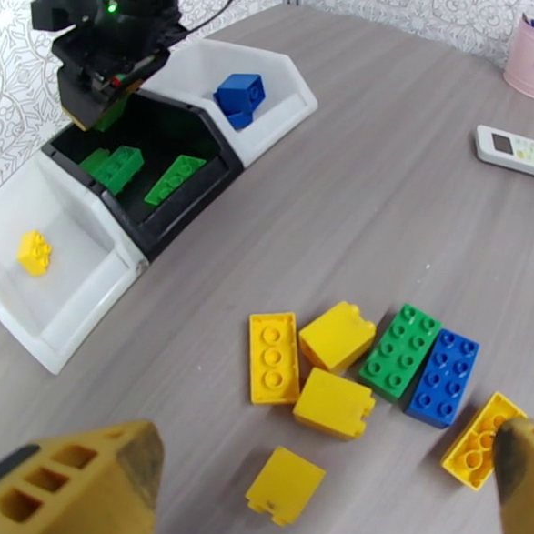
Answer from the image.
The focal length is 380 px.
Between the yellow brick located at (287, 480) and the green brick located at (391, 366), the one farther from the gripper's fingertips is the green brick.
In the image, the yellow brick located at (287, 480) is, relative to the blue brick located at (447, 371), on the left.
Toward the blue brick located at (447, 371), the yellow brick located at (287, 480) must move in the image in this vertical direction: up.
